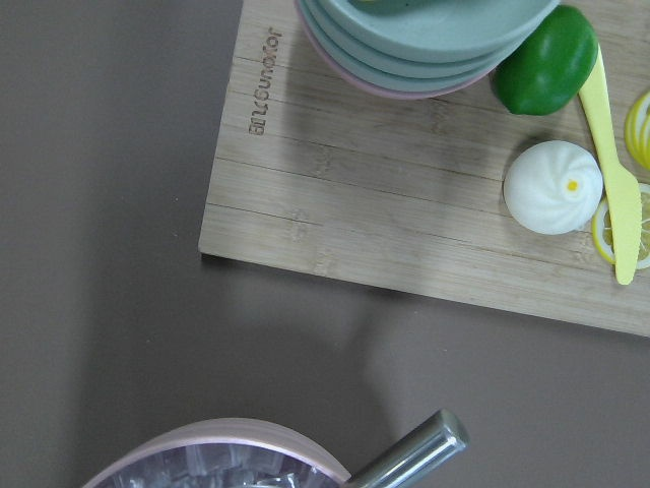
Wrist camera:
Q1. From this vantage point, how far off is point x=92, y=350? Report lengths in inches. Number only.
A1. 13.1

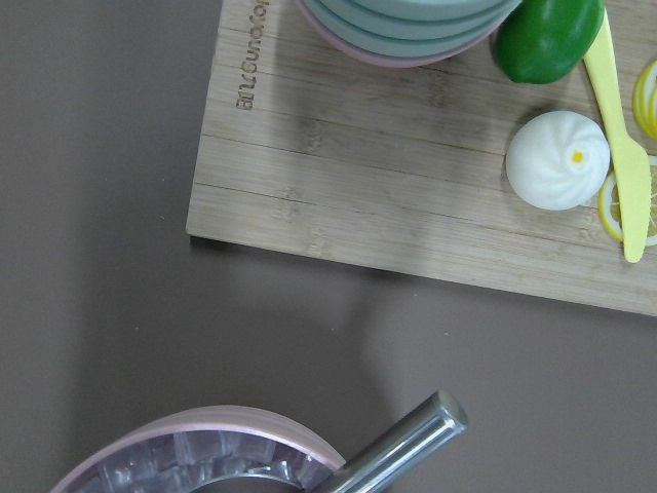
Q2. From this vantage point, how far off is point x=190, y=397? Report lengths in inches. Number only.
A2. 12.9

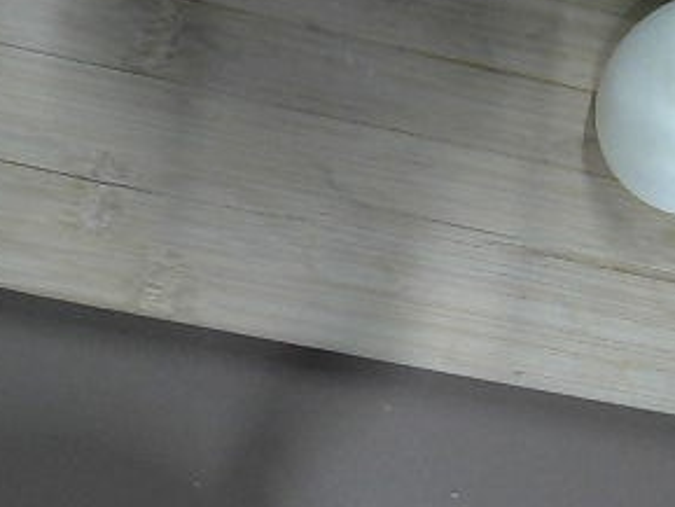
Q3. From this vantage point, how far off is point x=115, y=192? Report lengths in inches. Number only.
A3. 11.6

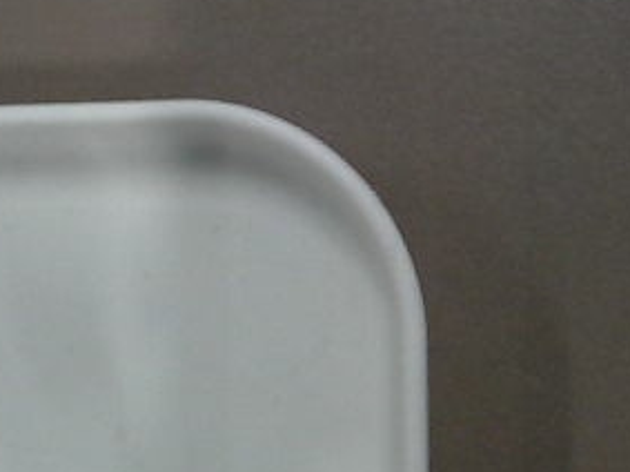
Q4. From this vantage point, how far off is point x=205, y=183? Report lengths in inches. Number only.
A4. 6.4

